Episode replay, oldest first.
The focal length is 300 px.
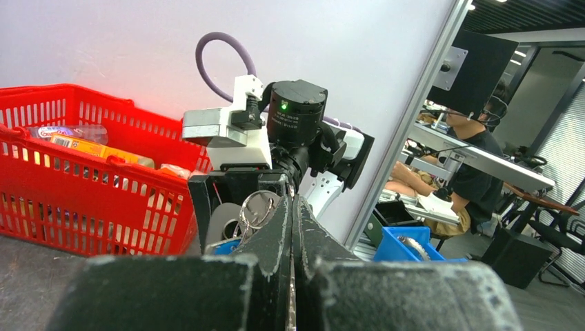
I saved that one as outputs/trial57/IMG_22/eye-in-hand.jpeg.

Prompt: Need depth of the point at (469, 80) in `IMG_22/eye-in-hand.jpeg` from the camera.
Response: 0.827 m

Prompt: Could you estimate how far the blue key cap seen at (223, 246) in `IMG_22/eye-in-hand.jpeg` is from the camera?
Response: 0.254 m

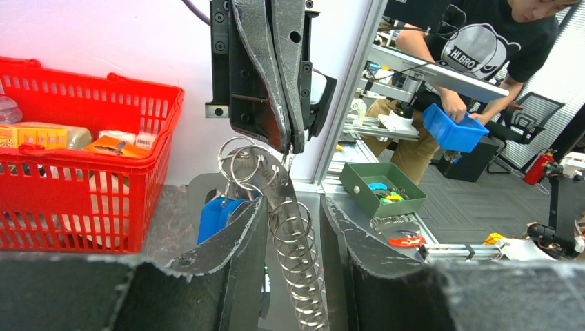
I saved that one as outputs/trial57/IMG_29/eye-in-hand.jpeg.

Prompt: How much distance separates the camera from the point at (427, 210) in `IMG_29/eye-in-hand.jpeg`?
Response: 2.454 m

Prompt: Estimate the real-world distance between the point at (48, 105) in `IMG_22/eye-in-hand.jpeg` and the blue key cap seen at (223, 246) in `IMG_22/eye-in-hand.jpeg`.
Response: 0.679 m

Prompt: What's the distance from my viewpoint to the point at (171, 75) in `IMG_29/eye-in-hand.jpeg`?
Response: 0.664 m

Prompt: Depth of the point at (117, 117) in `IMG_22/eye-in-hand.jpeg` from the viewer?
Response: 0.745 m

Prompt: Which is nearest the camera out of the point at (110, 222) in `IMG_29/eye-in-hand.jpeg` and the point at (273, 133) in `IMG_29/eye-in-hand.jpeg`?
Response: the point at (273, 133) in `IMG_29/eye-in-hand.jpeg`

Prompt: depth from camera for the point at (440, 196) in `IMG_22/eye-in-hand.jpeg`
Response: 1.409 m

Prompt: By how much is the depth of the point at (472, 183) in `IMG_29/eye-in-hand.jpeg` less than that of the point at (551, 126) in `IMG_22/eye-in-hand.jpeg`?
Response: 0.865 m

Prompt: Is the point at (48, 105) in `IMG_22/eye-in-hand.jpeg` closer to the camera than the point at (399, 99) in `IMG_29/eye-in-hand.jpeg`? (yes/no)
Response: yes

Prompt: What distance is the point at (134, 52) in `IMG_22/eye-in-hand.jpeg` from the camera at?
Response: 0.703 m

